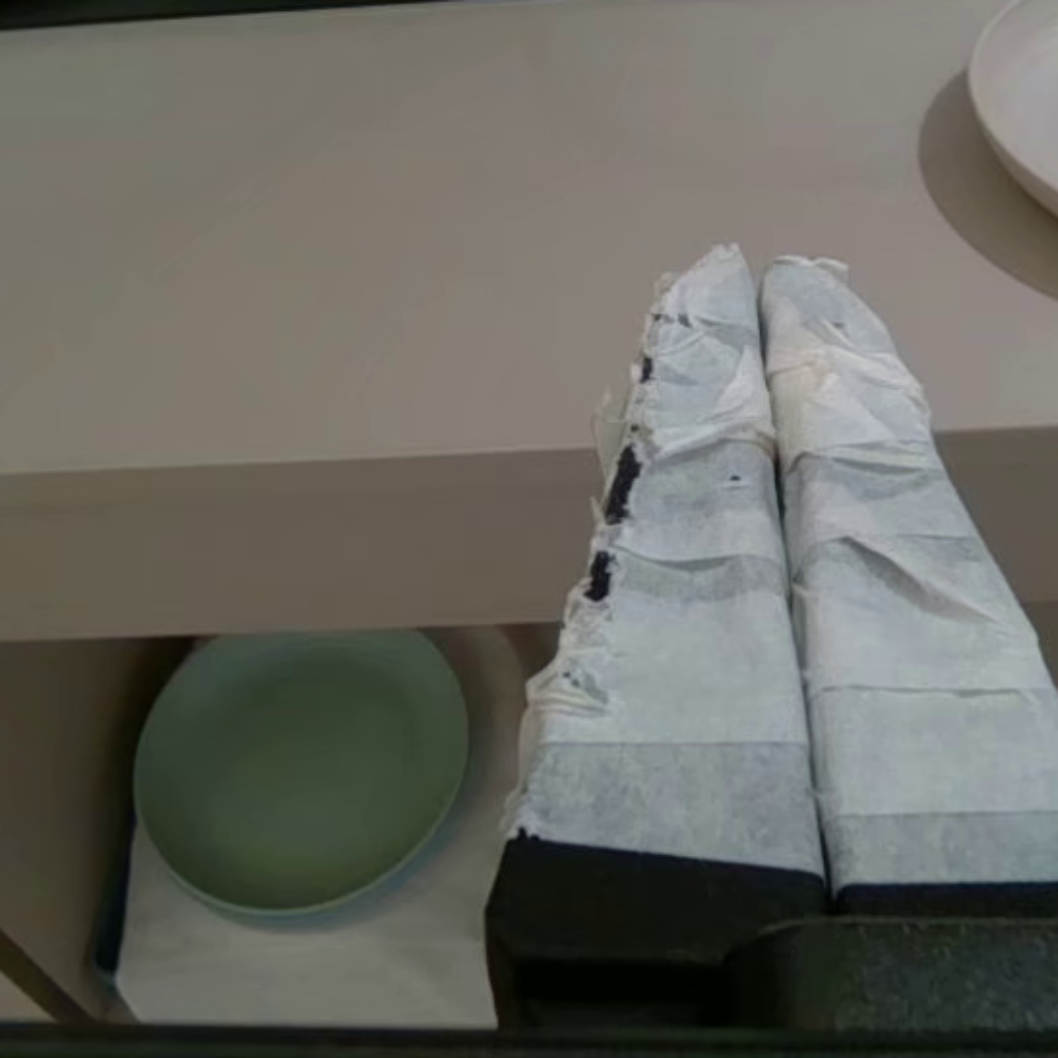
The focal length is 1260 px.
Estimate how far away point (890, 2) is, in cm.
54.2
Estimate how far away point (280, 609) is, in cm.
42.2
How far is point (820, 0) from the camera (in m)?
0.546
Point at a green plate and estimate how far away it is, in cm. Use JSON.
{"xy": [301, 760], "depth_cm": 77.5}
